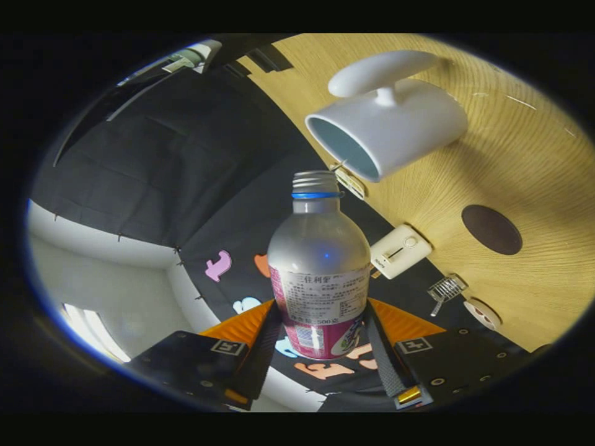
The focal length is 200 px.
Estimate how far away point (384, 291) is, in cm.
70.2
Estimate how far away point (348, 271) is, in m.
0.10
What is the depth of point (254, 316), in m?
0.11
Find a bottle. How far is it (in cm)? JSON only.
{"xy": [317, 253], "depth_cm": 9.8}
